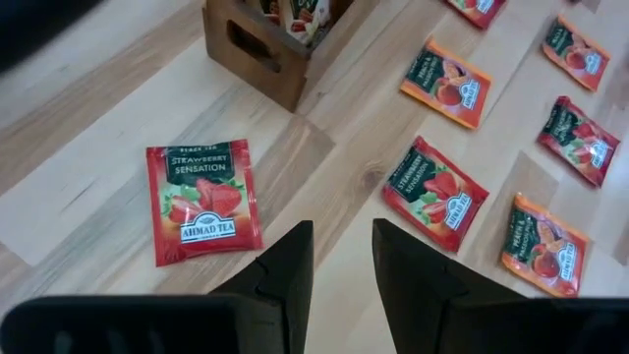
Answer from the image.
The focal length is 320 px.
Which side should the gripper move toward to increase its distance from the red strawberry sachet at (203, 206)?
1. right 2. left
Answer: 1. right
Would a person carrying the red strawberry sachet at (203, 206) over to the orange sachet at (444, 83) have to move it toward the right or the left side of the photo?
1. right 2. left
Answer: 1. right
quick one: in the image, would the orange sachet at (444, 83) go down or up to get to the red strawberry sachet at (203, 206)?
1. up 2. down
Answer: 2. down
